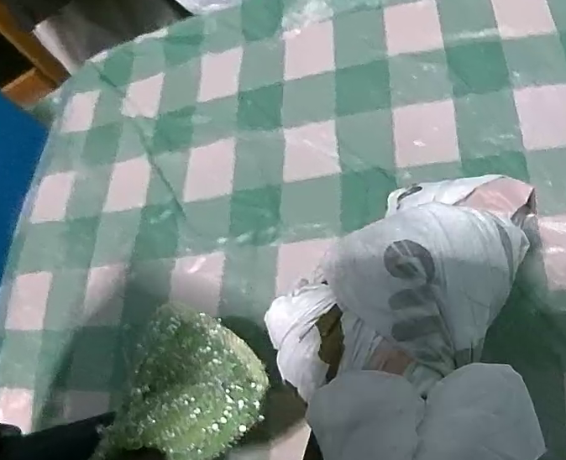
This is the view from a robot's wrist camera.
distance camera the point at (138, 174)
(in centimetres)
about 30.3 cm
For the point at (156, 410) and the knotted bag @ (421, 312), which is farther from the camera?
the point at (156, 410)
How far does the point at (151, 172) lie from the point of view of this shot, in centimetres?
about 29.9 cm
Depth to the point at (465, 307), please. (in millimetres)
about 108 mm
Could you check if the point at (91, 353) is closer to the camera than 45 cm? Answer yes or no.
yes
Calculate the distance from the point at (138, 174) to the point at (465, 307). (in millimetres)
about 238 mm
